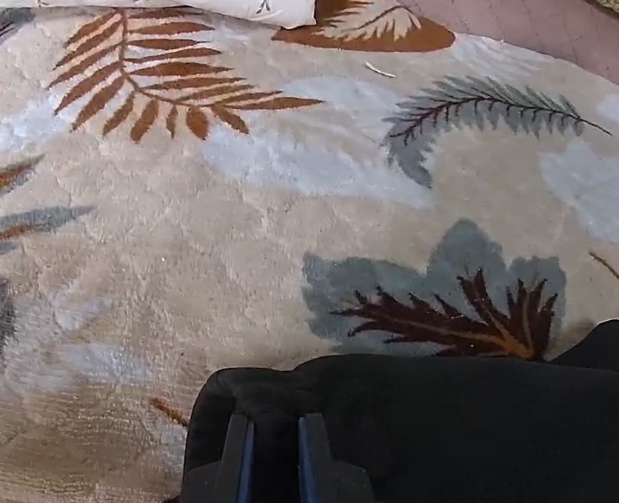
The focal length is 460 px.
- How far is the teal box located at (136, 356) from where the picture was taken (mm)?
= Not in view
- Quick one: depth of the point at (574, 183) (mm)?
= 286
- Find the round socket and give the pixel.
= Not visible
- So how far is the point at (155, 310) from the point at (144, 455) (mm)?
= 58
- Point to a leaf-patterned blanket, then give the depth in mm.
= (73, 238), 181 mm
